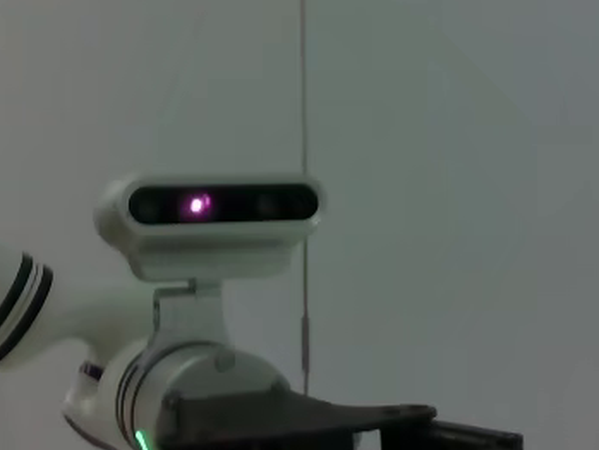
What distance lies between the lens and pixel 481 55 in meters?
0.771

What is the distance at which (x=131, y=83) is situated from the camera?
2.461 feet

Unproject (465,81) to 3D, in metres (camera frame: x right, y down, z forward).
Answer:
(0.124, -0.107, 0.771)

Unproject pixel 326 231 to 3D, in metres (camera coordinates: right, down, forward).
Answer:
(0.020, 0.004, 0.768)

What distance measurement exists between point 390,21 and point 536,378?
0.290 m

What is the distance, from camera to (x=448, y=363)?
30.73 inches

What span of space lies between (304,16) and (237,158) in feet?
0.378

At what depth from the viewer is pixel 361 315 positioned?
774 millimetres

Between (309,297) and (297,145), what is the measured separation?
0.114 metres

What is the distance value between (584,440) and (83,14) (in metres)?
0.487

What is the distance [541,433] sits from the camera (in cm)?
78.8

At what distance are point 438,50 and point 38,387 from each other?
0.381 metres

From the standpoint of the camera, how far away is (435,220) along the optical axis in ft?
2.539

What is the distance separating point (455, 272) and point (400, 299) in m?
0.046

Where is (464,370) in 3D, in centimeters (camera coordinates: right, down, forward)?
(12.4, 10.9, 78.2)

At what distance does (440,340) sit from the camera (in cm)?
77.9

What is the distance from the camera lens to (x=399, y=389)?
779 mm

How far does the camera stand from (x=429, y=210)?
2.537 feet
